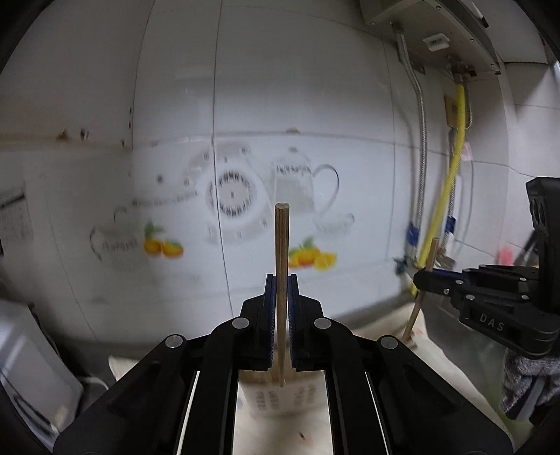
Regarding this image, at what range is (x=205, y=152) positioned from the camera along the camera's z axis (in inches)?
10.92

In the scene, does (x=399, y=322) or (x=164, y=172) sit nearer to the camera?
(x=164, y=172)

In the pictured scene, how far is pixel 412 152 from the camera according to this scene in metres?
0.382

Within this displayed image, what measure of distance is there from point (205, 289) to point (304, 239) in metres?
0.186

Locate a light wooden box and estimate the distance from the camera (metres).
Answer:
(280, 399), 0.265 metres

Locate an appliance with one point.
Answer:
(32,368)

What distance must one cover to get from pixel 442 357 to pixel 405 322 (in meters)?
0.154

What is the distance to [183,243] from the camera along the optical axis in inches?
11.88

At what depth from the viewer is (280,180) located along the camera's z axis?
32.0cm

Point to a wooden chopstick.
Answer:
(282, 245)

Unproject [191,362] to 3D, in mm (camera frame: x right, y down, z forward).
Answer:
(-33, 50, 63)

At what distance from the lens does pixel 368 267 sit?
42.2 centimetres

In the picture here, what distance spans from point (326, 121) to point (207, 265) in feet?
0.980

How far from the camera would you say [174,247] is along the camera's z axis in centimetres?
29.9

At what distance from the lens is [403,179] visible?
39.0 centimetres

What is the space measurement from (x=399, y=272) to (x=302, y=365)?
1.565ft

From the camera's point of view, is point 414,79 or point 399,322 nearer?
point 414,79

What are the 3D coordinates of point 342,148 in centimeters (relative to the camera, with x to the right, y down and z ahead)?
(10.0, -13.0, 33.4)

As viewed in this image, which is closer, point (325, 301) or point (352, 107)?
point (352, 107)

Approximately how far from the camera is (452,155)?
1.405 feet
